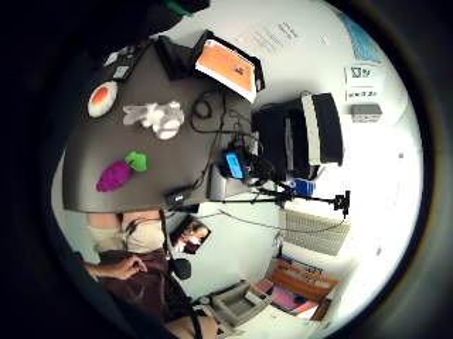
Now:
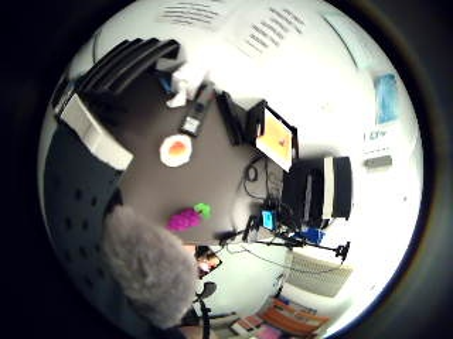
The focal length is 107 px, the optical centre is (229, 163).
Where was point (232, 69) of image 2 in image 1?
out of view
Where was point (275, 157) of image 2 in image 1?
[231, 84]
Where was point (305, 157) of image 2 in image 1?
[280, 101]
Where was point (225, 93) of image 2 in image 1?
[162, 37]
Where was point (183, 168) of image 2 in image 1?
[112, 117]
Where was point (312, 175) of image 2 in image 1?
[290, 118]
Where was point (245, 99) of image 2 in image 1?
[187, 36]
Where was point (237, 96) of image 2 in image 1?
[177, 36]
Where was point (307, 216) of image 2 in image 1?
[292, 165]
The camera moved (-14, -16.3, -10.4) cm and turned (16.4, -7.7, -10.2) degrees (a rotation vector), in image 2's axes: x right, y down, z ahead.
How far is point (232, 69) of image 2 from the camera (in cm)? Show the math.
Same point in image 1: out of view, so can't triangulate
Estimated depth: about 39.0 cm
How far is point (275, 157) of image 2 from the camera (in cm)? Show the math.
Same point in image 1: (231, 84)
Lens distortion: too large to triangulate
Estimated depth: about 52.9 cm
